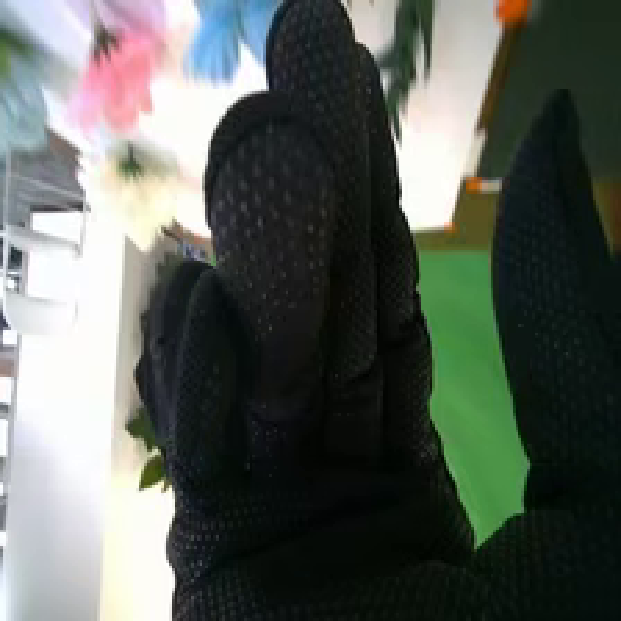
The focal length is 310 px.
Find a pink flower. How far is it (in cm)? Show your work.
Location: (115, 87)
Edges: (84, 76), (147, 87)
Size in pixels = √((147 - 84)² + (87 - 76)²) = 64 px
Physical size ≈ 2.7 cm
Distance = focal length × physical size / size in pixels = 310 × 2.7 / 64 = 13.1 cm
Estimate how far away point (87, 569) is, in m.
2.560
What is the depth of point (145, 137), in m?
0.232
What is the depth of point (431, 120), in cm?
19.2
